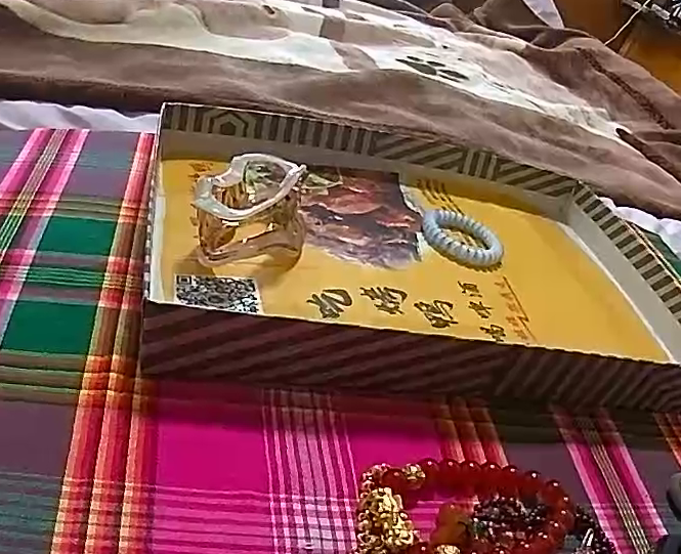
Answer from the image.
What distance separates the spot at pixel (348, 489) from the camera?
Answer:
212 millimeters
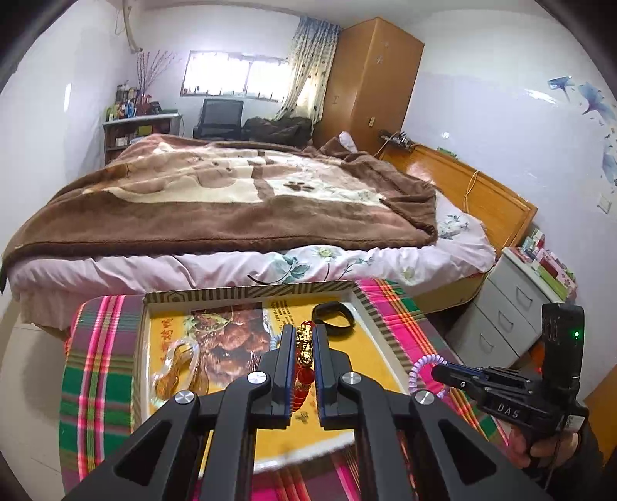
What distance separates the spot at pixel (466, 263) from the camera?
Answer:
818 millimeters
